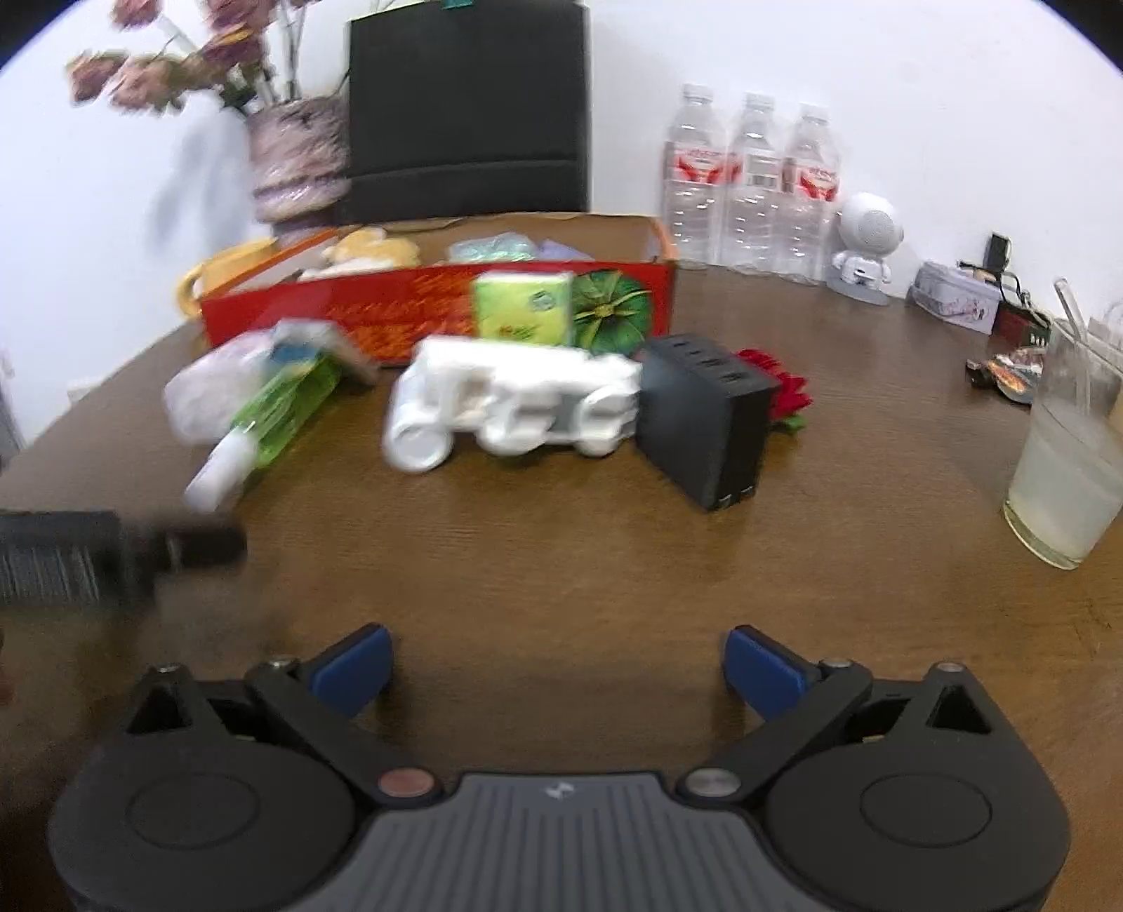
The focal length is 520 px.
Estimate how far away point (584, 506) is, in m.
0.211
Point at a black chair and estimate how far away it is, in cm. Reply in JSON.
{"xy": [466, 106], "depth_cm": 39.5}
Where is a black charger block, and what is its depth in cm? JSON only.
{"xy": [705, 417], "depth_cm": 19.1}
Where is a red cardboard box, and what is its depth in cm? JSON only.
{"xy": [392, 309], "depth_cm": 28.3}
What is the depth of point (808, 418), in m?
0.272
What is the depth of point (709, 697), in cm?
14.3
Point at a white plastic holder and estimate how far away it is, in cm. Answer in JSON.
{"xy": [519, 407], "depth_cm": 20.5}
